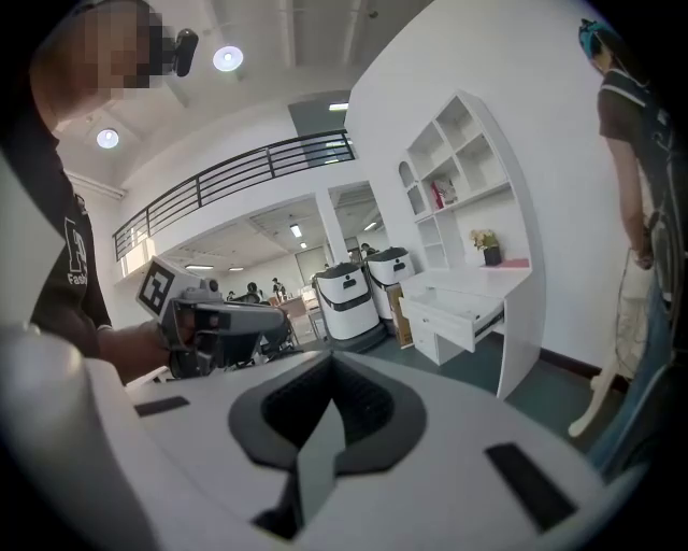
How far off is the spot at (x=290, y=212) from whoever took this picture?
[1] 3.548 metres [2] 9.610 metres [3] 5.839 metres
1
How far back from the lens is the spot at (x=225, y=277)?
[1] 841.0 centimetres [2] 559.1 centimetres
2
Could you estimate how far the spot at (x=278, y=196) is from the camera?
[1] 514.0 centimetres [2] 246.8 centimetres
2
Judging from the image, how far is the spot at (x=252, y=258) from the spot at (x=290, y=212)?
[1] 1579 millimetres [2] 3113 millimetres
2
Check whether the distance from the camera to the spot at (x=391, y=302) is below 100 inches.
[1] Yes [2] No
1
